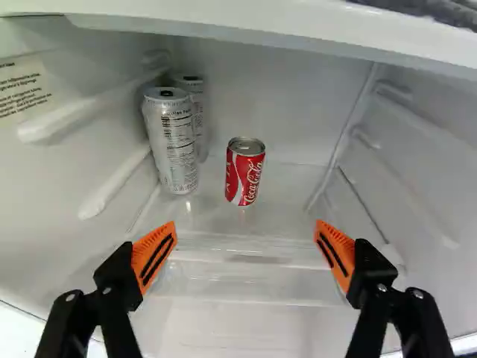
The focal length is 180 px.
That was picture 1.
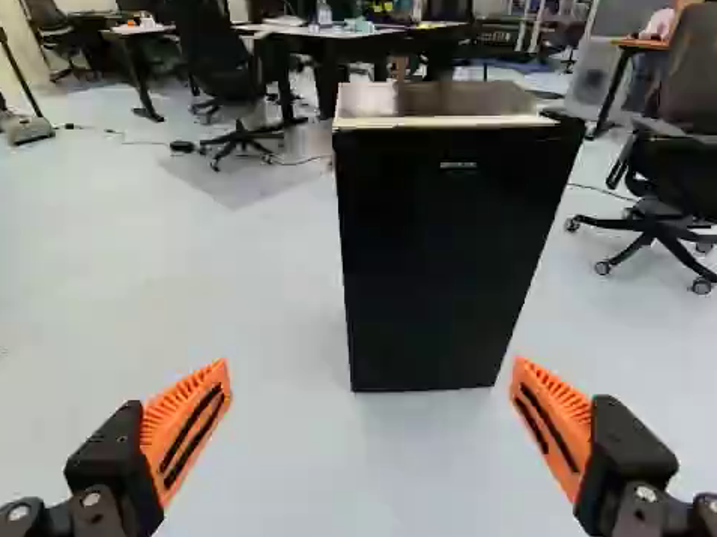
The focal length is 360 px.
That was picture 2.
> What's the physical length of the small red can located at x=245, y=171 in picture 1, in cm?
~11.2cm.
